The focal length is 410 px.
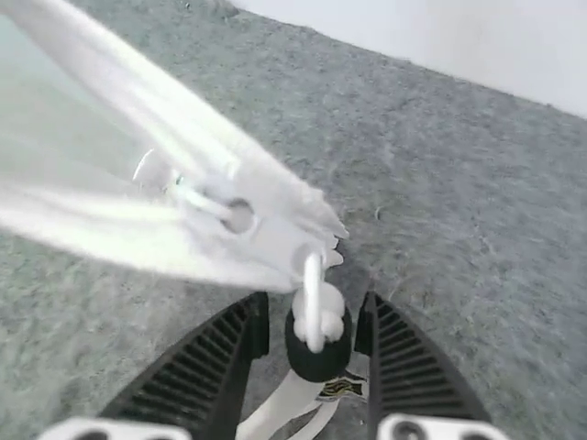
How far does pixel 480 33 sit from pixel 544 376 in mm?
269

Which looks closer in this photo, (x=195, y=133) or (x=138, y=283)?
(x=195, y=133)

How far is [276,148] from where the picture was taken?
0.322 metres

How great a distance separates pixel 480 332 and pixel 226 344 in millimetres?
179

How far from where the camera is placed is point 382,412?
0.080 metres

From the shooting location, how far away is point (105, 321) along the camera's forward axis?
241 millimetres

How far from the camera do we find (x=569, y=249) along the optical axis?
0.882ft

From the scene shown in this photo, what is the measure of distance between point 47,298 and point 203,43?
28.0cm

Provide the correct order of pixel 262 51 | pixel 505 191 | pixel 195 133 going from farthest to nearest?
pixel 262 51
pixel 505 191
pixel 195 133

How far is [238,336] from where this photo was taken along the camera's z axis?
10.8 centimetres

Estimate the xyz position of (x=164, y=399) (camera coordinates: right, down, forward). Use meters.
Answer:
(-0.027, 0.036, 0.083)

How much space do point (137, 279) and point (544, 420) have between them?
23.7cm

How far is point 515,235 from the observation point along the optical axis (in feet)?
0.912

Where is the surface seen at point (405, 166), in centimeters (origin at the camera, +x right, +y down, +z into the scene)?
(7.9, -4.1, 31.4)

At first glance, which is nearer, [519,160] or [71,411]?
[71,411]

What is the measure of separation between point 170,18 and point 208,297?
0.333 m

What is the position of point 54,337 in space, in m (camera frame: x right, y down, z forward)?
(-0.140, 0.066, 0.235)

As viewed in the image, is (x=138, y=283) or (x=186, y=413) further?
(x=138, y=283)

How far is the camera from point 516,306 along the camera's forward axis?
244 mm

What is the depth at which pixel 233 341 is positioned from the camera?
0.354 feet

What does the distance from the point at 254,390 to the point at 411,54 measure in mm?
325

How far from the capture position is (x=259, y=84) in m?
0.370

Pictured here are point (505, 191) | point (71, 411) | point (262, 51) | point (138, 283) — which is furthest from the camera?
point (262, 51)
